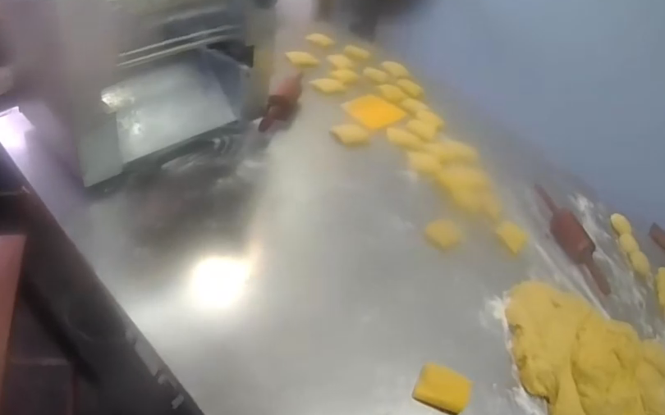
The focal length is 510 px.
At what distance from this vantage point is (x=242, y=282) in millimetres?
758

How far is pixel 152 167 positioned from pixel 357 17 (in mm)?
1591

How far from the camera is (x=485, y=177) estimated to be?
1.180 m

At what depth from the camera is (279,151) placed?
106.3cm

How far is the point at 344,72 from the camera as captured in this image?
4.636ft

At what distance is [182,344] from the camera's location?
2.221 feet

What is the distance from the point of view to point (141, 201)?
0.853 metres

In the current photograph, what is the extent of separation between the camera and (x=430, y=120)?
1.335m

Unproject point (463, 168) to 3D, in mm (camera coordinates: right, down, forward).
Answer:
(315, -94, 1171)

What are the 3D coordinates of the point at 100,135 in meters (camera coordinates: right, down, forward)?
(-0.393, -0.132, 0.802)

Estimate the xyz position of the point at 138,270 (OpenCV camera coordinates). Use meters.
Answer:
(-0.304, 0.100, 0.750)

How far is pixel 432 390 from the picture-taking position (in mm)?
705

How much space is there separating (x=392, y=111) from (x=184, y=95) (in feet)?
1.797

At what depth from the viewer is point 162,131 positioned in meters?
0.952

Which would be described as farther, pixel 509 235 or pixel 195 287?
pixel 509 235

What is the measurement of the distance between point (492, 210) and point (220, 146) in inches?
23.56

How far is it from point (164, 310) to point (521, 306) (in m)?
0.629

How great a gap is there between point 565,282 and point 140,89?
3.221ft

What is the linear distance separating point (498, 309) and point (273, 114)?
0.644 meters
